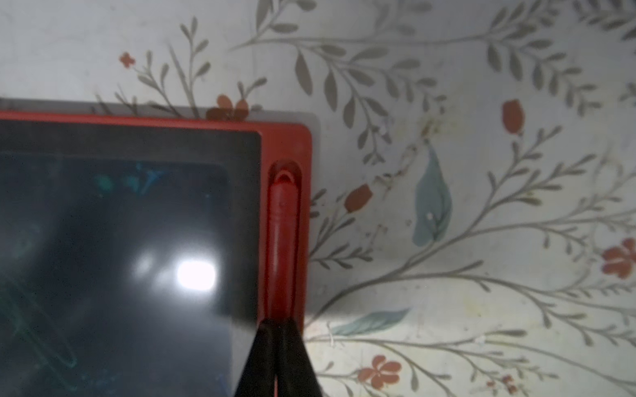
**Check: the point at 188,218 nearer than 0.055 m to camera?**
nope

**distance the point at 285,72 and the red stylus at 283,235**
about 0.046 m

**Check whether the distance from the camera to the point at 112,70 exceeds 0.12 m.**
nope

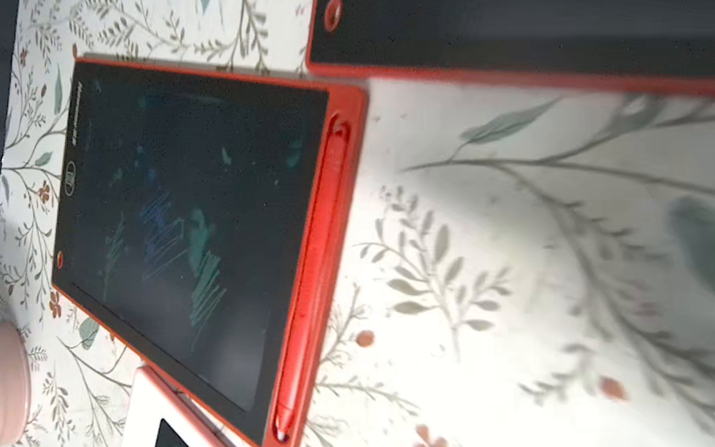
**Check: the red tablet at 189,242 nearer than 0.1 m to camera?**
nope

**distance the stylus at 311,285 and the red tablet at 189,242**
about 0.077 m

**Check whether the distance from the camera to the stylus at 311,285 exceeds 0.08 m.**
yep

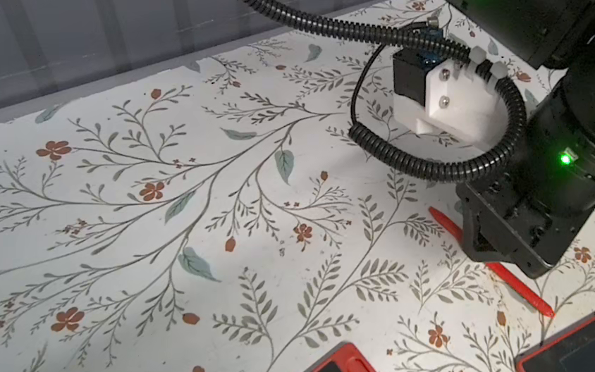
**Check: the point at 431,86 nearer than 0.11 m to camera?**
nope

**distance the point at 452,256 and the point at 459,90**
about 0.122 m

**Check whether the distance from the camera to the point at 189,48 exceeds 0.2 m.**
yep

